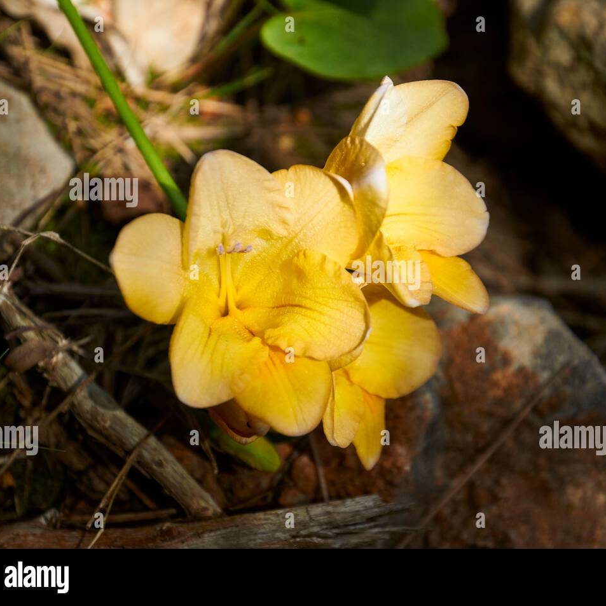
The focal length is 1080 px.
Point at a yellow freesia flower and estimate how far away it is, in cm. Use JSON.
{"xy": [252, 289], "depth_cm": 21.8}
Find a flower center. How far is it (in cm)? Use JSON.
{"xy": [228, 277], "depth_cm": 21.3}
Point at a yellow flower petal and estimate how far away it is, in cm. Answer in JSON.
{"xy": [308, 308], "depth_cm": 21.1}
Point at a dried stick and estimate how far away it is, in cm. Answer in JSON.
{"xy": [227, 531], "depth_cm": 23.6}
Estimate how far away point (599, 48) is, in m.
0.31
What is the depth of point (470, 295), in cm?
21.9
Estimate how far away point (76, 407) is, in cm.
24.3
